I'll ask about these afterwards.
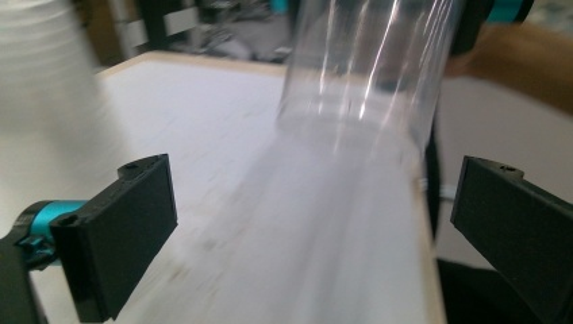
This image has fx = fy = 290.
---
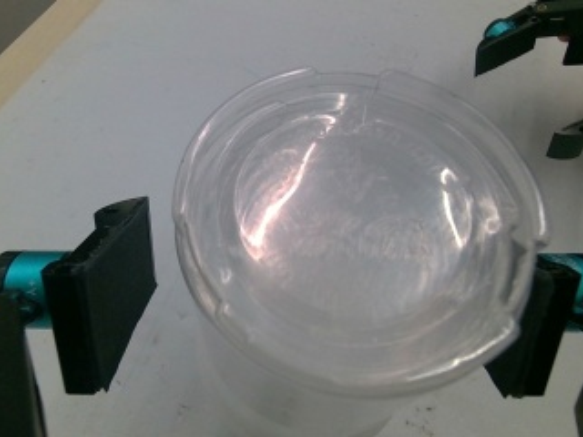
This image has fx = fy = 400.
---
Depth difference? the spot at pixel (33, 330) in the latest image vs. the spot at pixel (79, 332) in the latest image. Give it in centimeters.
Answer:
13.9
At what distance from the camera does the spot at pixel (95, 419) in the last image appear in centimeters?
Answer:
19.1
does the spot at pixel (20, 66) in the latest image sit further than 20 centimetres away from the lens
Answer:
yes
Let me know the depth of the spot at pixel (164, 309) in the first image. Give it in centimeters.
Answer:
18.8
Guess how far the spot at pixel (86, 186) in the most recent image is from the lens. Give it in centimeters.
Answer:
26.7
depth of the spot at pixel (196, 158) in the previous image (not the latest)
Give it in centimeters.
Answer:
33.8
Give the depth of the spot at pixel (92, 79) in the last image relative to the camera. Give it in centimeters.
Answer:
33.1
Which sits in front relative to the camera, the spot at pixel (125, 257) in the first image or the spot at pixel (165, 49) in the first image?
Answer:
spot at pixel (125, 257) in the first image
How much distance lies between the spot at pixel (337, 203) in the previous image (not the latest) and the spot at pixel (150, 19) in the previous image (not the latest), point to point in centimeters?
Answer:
130.1
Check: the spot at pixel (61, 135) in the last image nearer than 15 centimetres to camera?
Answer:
no
